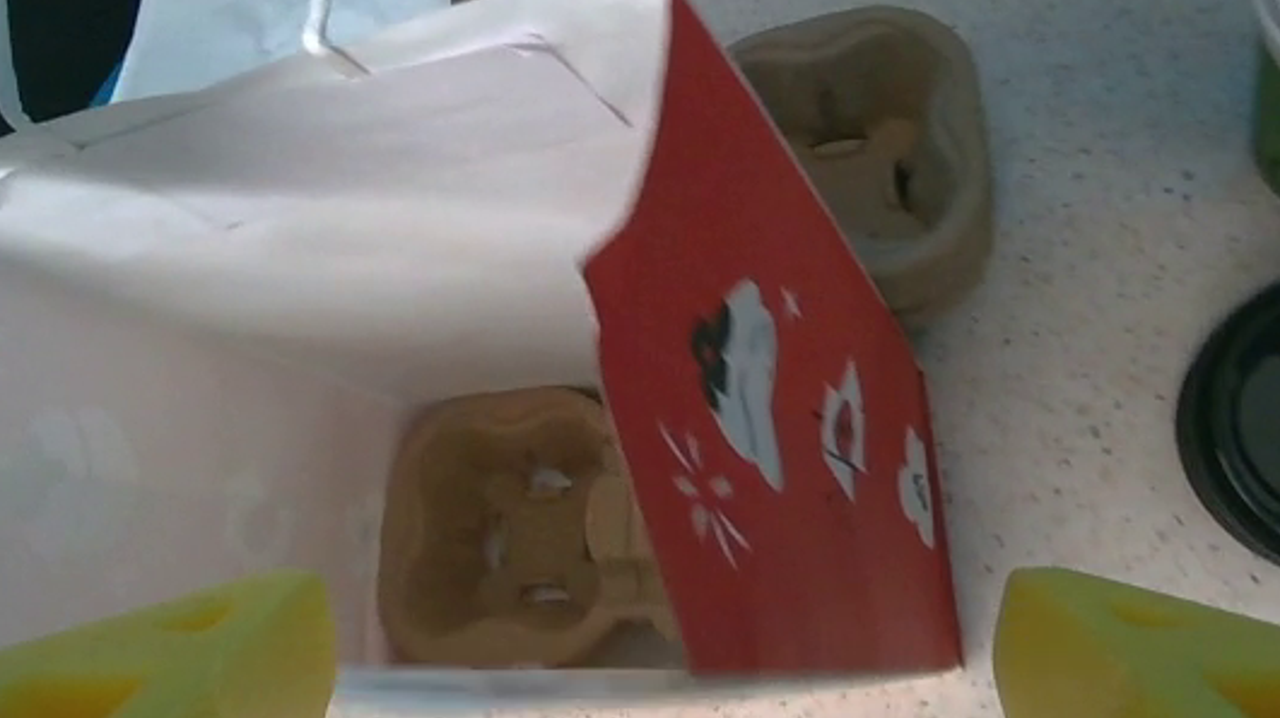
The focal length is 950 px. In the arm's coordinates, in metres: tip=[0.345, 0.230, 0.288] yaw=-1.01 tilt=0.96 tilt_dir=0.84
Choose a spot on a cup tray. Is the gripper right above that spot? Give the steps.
Cup tray: at (502, 560)
Spot straight below the gripper: (917, 672)
Offset right in the picture ≈ -0.179 m
Offset up in the picture ≈ 0.050 m
Picture right, in the arm's axes = (cos(yaw), sin(yaw)) = (cos(-1.01), sin(-1.01)) = (0.532, -0.847)
Picture up, in the arm's axes = (-sin(yaw), cos(yaw)) = (0.847, 0.532)
Move = offset right × picture right + offset up × picture up = -0.179 × (0.532, -0.847) + 0.050 × (0.847, 0.532) = (-0.053, 0.178) m
Goal = tip + move = (0.345, 0.230) + (-0.053, 0.178) = (0.292, 0.408) m
Distance to move = √((-0.053)² + 0.178²) = 0.186 m
Lined up (within 0.02 m)? 0.186 ≥ 0.02, so no
